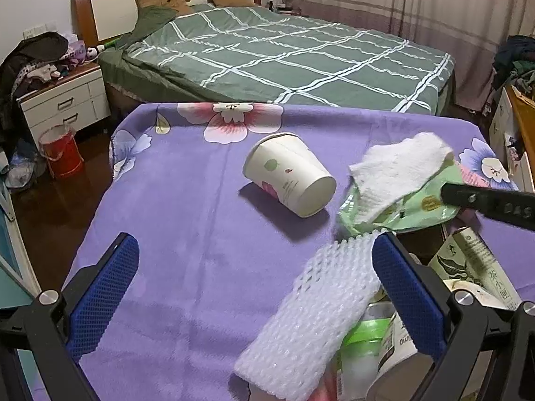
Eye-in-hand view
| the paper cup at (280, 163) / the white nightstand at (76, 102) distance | 172.6 centimetres. |
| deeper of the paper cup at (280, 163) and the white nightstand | The white nightstand. |
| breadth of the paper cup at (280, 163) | 6.3 centimetres. |
